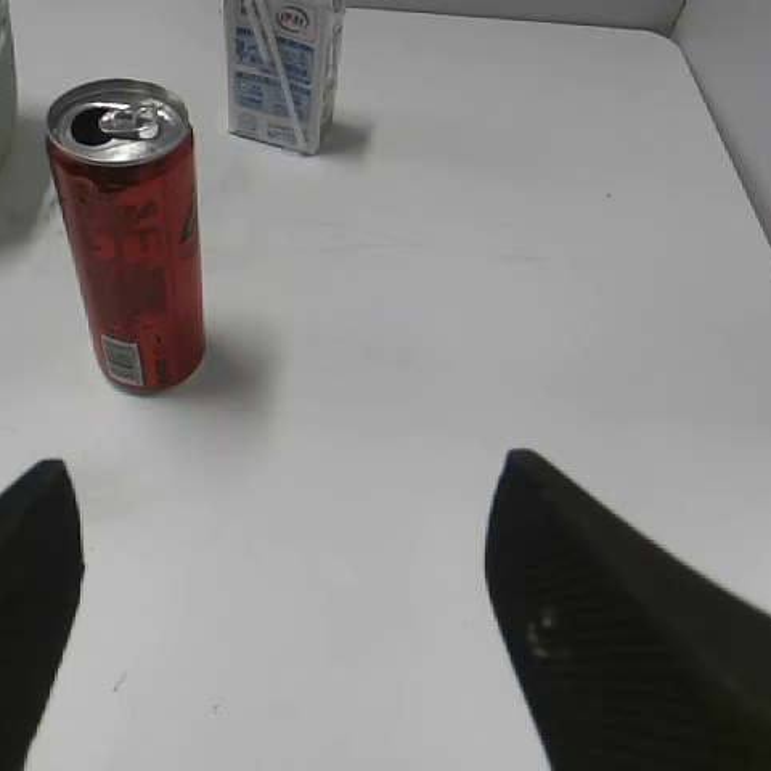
How far from the camera would you say the cola is?
=> Around 30.6cm
Determine the physical width of the cola.
=> Around 5.3cm
